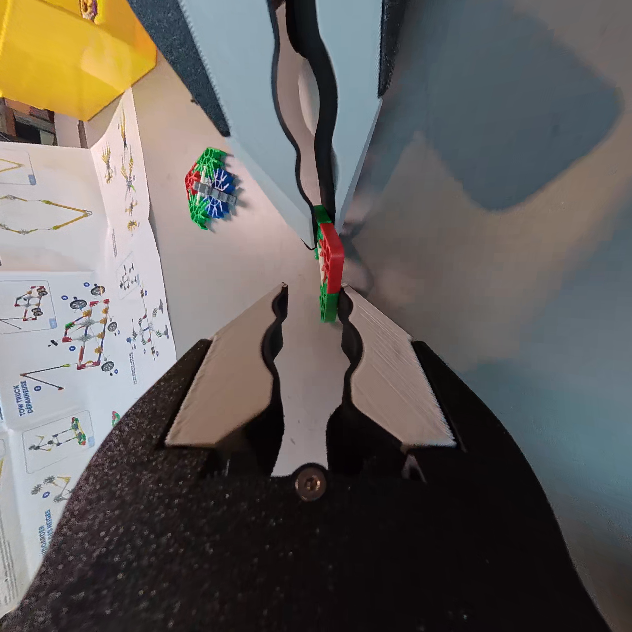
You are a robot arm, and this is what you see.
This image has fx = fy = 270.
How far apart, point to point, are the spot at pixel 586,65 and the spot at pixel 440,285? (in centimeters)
The distance is about 8.7 centimeters.
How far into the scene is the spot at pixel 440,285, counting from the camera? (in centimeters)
Maybe 12.4 centimeters.
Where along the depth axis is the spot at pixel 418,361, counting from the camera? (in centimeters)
Approximately 8.7 centimeters.
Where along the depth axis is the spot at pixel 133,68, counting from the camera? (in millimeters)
I'd say 287 millimeters.
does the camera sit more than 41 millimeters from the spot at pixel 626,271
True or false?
True.
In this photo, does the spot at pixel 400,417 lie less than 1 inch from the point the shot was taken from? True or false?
False.
